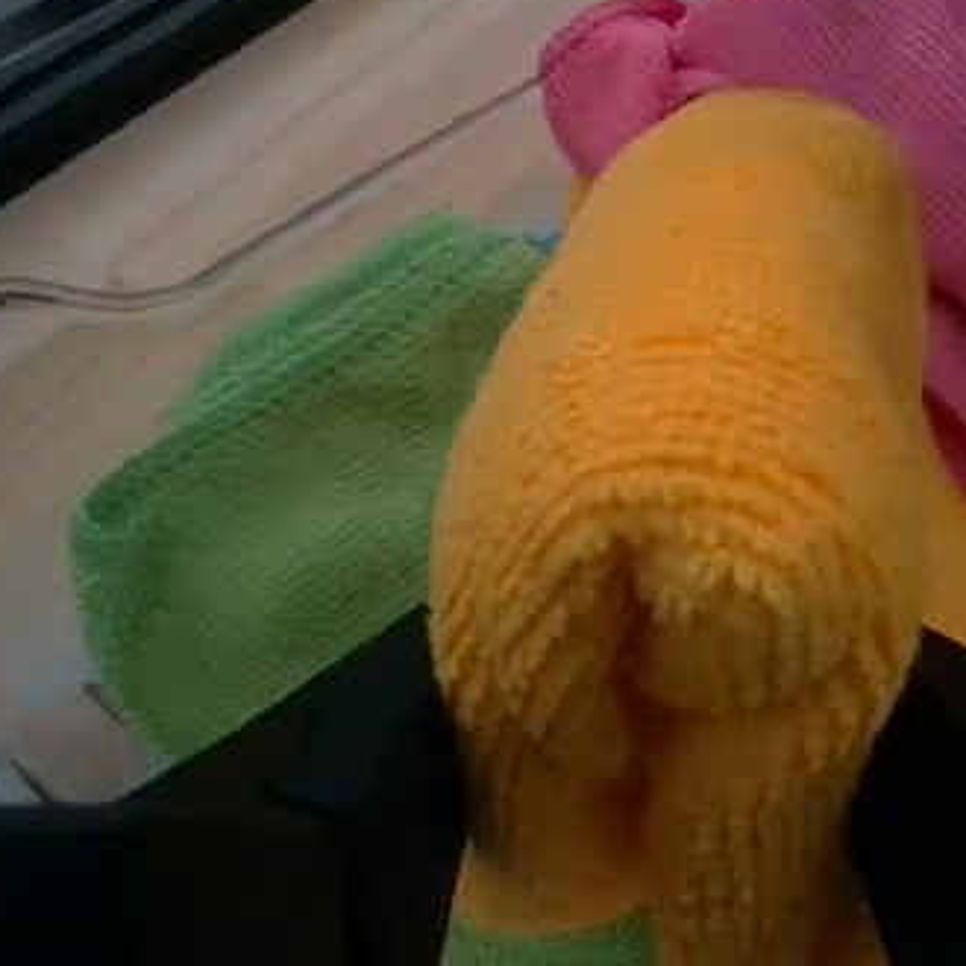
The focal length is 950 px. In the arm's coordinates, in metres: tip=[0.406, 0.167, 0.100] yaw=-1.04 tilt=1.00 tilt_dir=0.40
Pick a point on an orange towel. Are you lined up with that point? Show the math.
Orange towel: pixel (709, 535)
Spot straight below the gripper: (665, 636)
Gap right in the picture: about -0.009 m (as if seen from straight overhead; perspective puts the point's pixel right of the landing spot)
Gap up in the picture: about -0.013 m (as if seen from straight overhead; perspective puts the point's pixel above the landing spot)
Picture right, in the arm's axes = (cos(yaw), sin(yaw)) = (cos(-1.04), sin(-1.04)) = (0.506, -0.862)
Picture up, in the arm's axes = (-sin(yaw), cos(yaw)) = (0.862, 0.506)
Move = gap right * picture right + gap up * picture up = -0.009 * (0.506, -0.862) + (-0.013) * (0.862, 0.506) = (-0.016, 0.001) m
Target = tip + move = (0.406, 0.167) + (-0.016, 0.001) = (0.390, 0.168) m
Distance to move = sqrt((-0.016)^2 + 0.001^2) = 0.016 m
Lined up (within 0.02 m)? 0.016 < 0.02, so yes
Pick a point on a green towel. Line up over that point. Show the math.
Green towel: pixel (253, 529)
Spot straight below the gripper: (665, 636)
Gap right in the picture: about -0.055 m
Gap up in the picture: about 0.031 m
Picture right, in the arm's axes = (cos(yaw), sin(yaw)) = (cos(-1.04), sin(-1.04)) = (0.506, -0.862)
Picture up, in the arm's axes = (-sin(yaw), cos(yaw)) = (0.862, 0.506)
Move = gap right * picture right + gap up * picture up = -0.055 * (0.506, -0.862) + 0.031 * (0.862, 0.506) = (-0.001, 0.063) m
Target = tip + move = (0.406, 0.167) + (-0.001, 0.063) = (0.405, 0.230) m
Distance to move = sqrt((-0.001)^2 + 0.063^2) = 0.063 m
Lined up already (within 0.02 m)? 0.063 >= 0.02, so no
